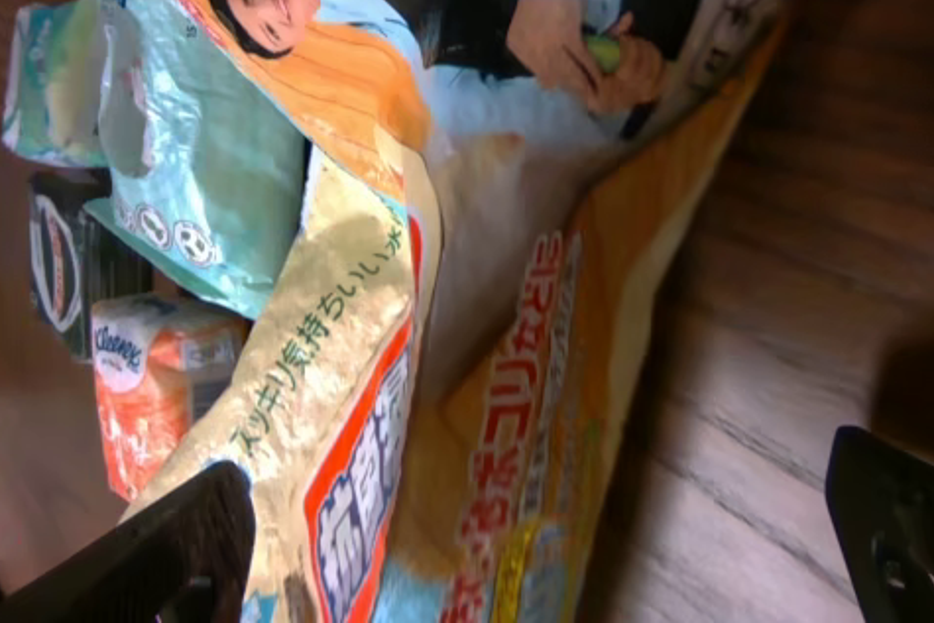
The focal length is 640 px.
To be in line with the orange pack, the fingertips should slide 0.110 metres left.
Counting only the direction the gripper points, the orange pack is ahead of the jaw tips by 0.098 metres.
